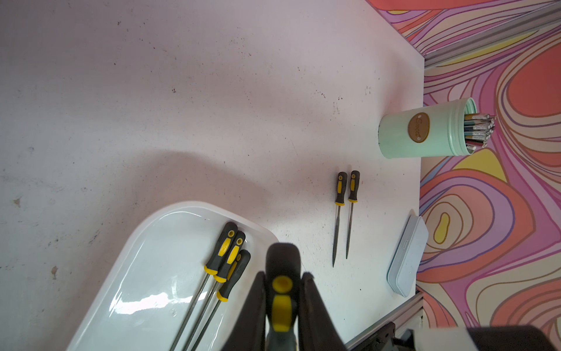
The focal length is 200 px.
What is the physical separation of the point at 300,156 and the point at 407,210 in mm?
425

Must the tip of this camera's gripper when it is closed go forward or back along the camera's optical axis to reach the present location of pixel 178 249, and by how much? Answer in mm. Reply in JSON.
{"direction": "forward", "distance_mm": 134}

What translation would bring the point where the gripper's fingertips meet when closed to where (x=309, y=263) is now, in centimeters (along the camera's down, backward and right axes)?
(10.1, -25.3, 4.9)

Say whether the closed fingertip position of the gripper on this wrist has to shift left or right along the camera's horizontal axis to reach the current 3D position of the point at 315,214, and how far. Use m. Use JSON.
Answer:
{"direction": "right", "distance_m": 0.061}

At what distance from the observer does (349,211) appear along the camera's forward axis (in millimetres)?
414

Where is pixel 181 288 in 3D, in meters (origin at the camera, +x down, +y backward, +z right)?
(0.128, -0.231, -0.118)

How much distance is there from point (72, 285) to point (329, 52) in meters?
0.47

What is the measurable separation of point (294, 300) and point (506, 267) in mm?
736

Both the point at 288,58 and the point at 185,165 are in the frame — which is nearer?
the point at 185,165

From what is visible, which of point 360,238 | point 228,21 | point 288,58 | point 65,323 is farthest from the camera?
point 360,238

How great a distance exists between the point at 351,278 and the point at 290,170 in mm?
272

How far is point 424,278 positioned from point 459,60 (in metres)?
0.66

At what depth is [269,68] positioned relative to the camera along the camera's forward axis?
0.30 meters

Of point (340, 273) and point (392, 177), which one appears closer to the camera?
point (340, 273)

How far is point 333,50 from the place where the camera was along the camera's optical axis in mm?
381

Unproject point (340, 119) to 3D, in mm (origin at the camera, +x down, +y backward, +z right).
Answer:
(-100, -394, 118)

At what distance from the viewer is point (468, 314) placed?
1.816 feet

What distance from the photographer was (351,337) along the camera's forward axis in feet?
1.39

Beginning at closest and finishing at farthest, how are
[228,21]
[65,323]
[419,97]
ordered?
[65,323] < [228,21] < [419,97]

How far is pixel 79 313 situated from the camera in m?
0.18

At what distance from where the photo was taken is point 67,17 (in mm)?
176

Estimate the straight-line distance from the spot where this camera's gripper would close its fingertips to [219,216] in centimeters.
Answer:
17.9

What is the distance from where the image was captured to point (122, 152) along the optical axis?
0.653ft

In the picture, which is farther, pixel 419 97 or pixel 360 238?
pixel 419 97

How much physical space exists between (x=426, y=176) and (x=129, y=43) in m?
0.81

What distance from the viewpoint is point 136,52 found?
0.20 m

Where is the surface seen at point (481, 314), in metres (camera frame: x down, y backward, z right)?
(0.362, -0.534, 0.545)
